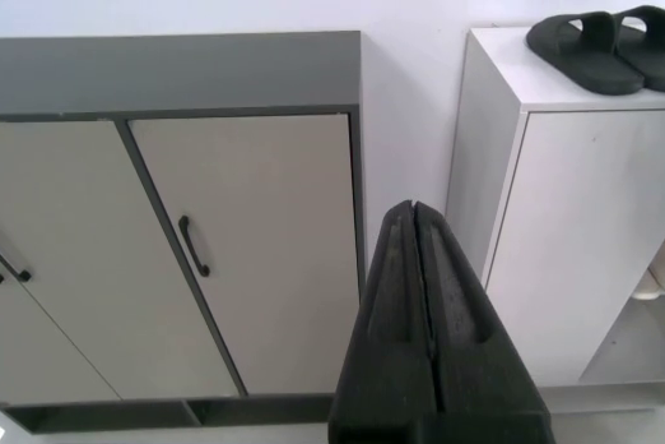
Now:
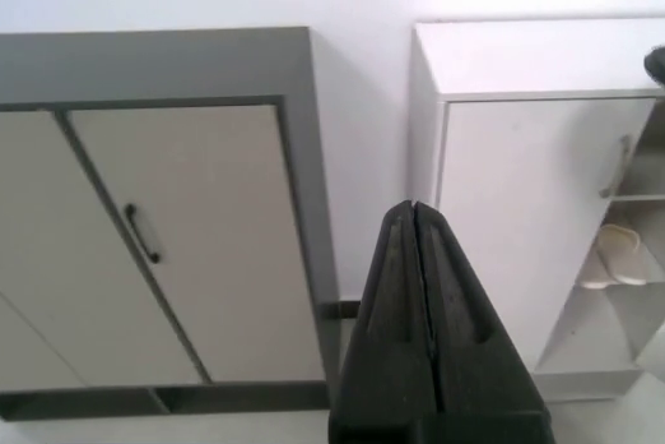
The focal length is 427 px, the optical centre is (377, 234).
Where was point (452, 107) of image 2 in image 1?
[533, 117]
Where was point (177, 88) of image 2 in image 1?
[244, 96]
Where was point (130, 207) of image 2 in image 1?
[185, 218]
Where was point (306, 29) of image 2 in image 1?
[358, 34]
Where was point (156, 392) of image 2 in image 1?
[188, 404]
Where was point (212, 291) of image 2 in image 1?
[259, 304]
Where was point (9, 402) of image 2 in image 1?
[37, 414]
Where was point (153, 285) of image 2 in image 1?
[200, 298]
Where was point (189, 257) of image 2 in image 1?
[240, 269]
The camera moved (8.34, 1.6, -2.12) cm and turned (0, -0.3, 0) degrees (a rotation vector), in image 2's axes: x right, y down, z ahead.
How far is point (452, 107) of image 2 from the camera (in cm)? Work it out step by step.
In image 1: (533, 117)
Lens distortion: small
Corrected for the turn = (533, 117) rotated by (0, 0.3, 0) degrees = (536, 117)
Shift in x = 536 - 452 = 84 px
Pixels from centre = 536 - 377 = 159 px
Depth = (focal length * move right - pixels from centre * move ahead) / shift = (427 * 8.34 - 159 * (-2.12)) / 84 = (3561.18 - (-337.08)) / 84 = 3898.26 / 84 = 46.4 cm
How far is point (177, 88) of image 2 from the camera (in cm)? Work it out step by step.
In image 1: (244, 96)
Lens distortion: small
Corrected for the turn = (244, 96) rotated by (0, 0.3, 0) degrees = (246, 96)
Shift in x = 246 - 177 = 69 px
Pixels from centre = 246 - 377 = -131 px
Depth = (focal length * move right - pixels from centre * move ahead) / shift = (427 * 8.34 - (-131) * (-2.12)) / 69 = (3561.18 - 277.72) / 69 = 3283.46 / 69 = 47.6 cm
